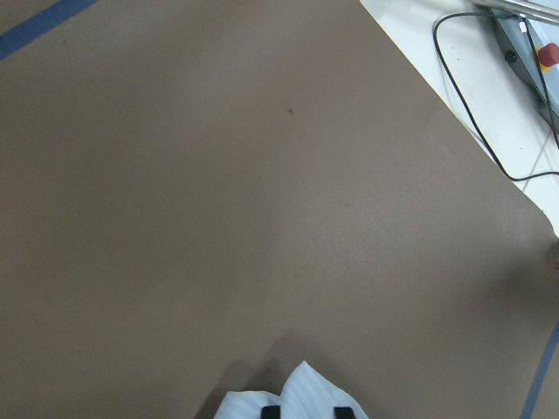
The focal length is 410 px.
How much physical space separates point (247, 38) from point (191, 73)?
0.048m

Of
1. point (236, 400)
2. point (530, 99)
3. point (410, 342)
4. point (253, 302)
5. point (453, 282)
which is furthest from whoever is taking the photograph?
point (530, 99)

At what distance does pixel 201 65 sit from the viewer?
23.9cm

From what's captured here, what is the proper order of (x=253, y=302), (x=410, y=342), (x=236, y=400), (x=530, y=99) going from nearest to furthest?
(x=236, y=400)
(x=253, y=302)
(x=410, y=342)
(x=530, y=99)

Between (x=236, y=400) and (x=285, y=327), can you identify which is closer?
(x=236, y=400)

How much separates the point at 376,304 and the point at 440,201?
0.099 m

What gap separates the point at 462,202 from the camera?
313 mm

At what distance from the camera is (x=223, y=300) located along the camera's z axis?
0.710ft

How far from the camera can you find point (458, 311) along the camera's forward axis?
0.288 metres

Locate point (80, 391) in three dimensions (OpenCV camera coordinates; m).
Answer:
(-0.088, 0.080, 0.180)

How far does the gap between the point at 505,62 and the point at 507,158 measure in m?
0.148

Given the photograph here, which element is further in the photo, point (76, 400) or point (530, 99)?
point (530, 99)

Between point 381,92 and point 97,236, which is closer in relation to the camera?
point 97,236

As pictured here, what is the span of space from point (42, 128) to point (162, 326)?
112 millimetres

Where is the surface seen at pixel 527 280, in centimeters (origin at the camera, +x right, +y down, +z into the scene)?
(20.1, 5.6, 32.8)

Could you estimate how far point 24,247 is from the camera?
181mm

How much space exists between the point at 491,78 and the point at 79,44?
20.34 inches

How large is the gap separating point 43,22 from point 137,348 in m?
0.170

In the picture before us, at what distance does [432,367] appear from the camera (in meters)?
0.268

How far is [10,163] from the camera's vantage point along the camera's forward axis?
18.6cm

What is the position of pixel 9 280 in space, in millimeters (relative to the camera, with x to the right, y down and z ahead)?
(-118, 30, 177)

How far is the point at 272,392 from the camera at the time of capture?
0.218 m

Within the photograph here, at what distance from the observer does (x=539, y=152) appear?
55.4 centimetres
